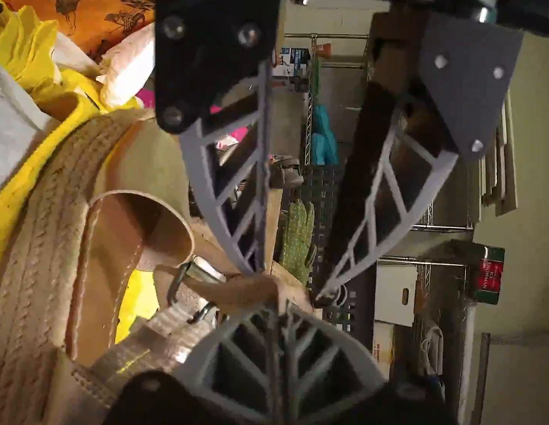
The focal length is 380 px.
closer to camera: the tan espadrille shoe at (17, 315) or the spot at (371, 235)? The spot at (371, 235)
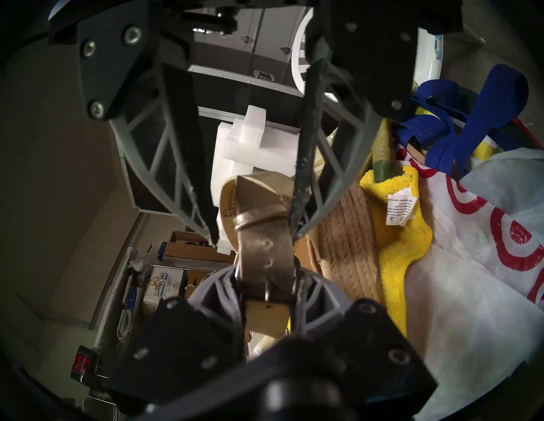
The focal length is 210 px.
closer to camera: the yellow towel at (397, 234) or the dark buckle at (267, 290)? The dark buckle
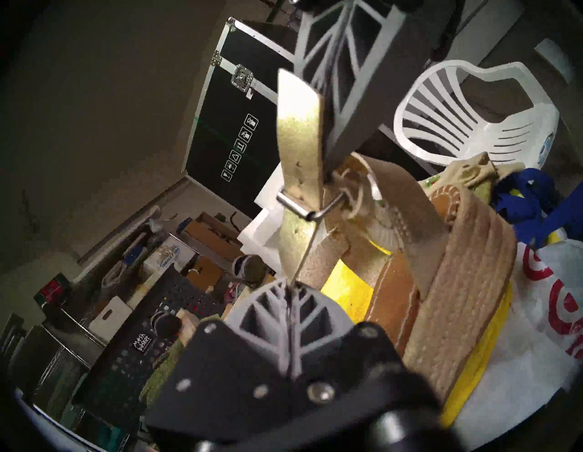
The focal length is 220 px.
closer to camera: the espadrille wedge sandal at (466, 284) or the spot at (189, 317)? The espadrille wedge sandal at (466, 284)
